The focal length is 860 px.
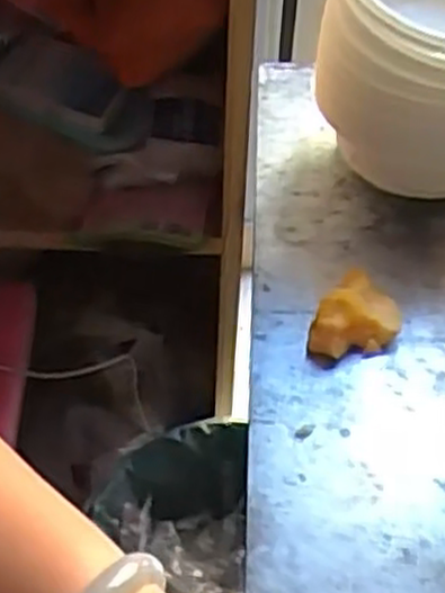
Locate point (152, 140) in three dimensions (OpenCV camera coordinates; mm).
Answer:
(-56, -125, 687)

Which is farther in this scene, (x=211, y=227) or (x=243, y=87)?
(x=211, y=227)

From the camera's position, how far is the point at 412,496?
48.9cm

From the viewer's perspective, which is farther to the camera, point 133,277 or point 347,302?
point 133,277

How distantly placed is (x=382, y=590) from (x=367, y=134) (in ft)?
1.039

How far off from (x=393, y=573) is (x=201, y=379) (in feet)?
1.925

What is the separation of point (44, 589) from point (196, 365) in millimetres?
727

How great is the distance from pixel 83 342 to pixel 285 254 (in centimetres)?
44.1

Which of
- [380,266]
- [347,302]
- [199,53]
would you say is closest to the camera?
[347,302]

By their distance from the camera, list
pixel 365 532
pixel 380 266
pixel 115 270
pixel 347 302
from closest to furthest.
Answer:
pixel 365 532
pixel 347 302
pixel 380 266
pixel 115 270

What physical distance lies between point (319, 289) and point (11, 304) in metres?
0.276

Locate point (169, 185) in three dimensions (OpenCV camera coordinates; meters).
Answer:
(-0.043, -0.090, 0.696)

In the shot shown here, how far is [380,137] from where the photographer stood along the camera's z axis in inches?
24.23

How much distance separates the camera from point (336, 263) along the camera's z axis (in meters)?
0.615

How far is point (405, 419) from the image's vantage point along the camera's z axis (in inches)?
20.61

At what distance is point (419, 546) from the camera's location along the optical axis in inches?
18.64

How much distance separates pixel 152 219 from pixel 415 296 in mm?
209

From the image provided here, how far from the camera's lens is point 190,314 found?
95.5cm

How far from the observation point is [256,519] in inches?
19.10

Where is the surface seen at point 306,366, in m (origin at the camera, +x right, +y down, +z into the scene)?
(0.053, 0.045, 0.554)

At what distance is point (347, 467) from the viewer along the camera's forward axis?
0.500m

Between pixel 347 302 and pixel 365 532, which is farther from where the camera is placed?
pixel 347 302

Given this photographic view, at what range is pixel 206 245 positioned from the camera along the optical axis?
26.76 inches
